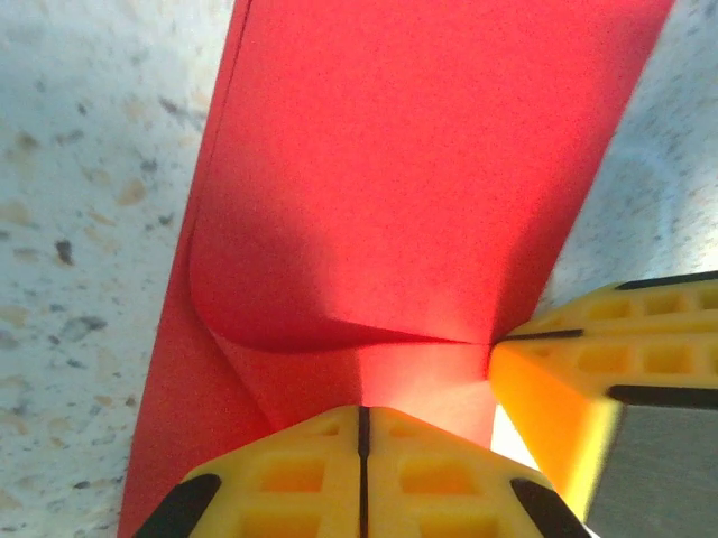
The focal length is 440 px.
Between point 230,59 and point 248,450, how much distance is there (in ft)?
0.20

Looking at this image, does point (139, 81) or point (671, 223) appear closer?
point (139, 81)

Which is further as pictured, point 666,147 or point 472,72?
point 666,147

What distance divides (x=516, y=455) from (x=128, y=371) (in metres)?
0.12

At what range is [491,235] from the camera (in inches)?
4.17

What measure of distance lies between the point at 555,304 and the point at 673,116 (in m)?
0.07

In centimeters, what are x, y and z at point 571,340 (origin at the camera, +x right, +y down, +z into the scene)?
(5.2, 1.7, 10.6)

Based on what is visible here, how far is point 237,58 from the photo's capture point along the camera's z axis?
0.215ft

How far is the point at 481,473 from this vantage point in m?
0.06

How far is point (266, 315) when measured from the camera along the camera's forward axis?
0.08 meters

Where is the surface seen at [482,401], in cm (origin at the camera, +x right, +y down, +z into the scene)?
(3.5, 3.8, 12.5)

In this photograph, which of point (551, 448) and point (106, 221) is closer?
point (106, 221)

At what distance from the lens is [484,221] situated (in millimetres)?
103

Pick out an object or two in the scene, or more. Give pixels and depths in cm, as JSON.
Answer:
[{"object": "paper", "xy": [414, 168], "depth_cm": 8.9}]

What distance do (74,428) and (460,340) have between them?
0.08 meters

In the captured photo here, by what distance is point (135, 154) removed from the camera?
0.06 metres

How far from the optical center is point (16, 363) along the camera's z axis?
63 millimetres

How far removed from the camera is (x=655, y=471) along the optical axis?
82mm
